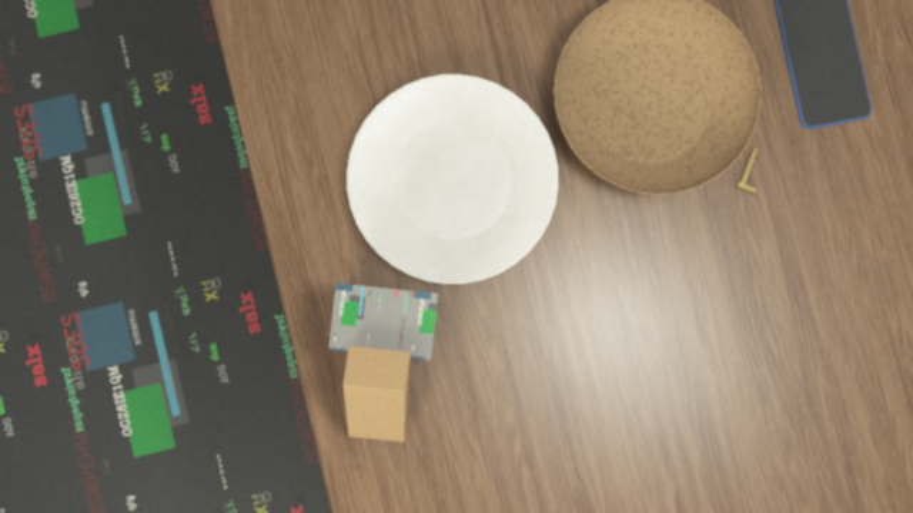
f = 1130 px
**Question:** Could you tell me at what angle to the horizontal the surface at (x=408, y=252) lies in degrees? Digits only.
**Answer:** 24

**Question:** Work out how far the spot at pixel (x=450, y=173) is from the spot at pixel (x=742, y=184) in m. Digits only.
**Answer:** 0.291

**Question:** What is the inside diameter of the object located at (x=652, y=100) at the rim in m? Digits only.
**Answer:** 0.196

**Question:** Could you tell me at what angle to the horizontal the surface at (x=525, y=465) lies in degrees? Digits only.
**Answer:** 0

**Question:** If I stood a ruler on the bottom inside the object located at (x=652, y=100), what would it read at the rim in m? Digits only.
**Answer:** 0.049

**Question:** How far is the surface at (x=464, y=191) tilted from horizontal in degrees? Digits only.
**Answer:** 0

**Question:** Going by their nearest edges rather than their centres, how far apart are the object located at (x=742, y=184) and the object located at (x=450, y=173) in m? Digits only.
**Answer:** 0.180

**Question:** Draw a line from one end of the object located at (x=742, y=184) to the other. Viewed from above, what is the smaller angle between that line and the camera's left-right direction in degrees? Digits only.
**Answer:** 68

